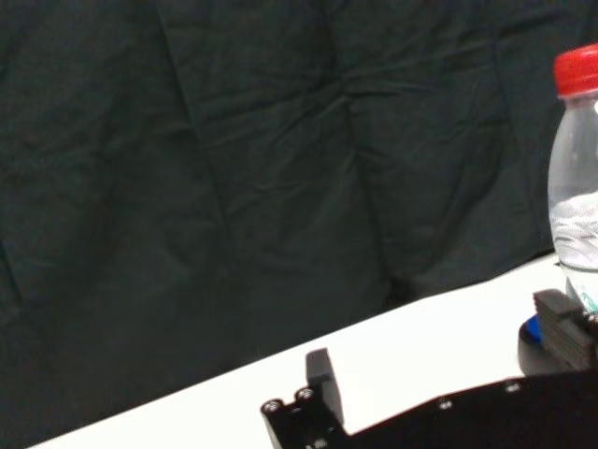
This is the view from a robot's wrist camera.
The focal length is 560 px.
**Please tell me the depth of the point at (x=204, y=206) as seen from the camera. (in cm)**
It's roughly 55.9 cm from the lens.

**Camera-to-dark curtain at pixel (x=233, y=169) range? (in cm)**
The dark curtain at pixel (x=233, y=169) sits about 56.1 cm away.

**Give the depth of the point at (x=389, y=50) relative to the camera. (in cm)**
The point at (x=389, y=50) sits about 59.7 cm away.

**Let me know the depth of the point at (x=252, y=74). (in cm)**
Close to 55.3 cm.

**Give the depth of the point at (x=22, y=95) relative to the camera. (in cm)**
Maybe 49.6 cm.

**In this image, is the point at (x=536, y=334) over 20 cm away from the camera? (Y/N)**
Y

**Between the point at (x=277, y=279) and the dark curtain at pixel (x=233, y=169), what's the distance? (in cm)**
Around 12.8 cm, point to point.

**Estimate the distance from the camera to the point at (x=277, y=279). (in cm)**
Close to 60.4 cm.

